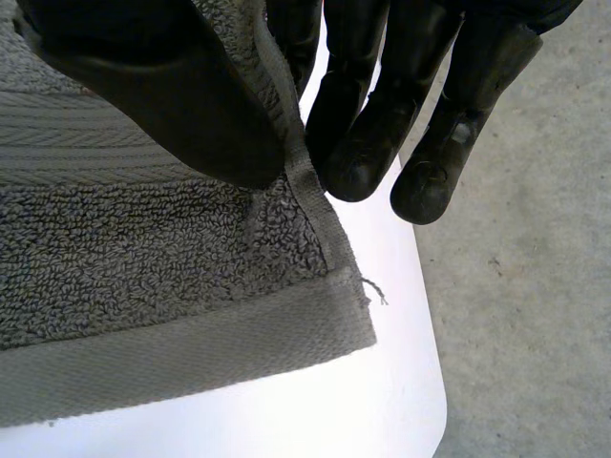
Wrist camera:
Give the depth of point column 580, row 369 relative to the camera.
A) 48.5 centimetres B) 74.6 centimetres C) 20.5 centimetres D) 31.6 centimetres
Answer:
A
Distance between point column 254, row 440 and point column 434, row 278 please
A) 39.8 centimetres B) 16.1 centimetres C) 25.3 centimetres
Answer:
A
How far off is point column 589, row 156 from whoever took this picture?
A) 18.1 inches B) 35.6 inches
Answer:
A
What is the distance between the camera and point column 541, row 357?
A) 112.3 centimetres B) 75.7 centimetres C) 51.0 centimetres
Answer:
C
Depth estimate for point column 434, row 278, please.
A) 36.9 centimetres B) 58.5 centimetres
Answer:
B
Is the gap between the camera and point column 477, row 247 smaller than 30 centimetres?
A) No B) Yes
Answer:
A
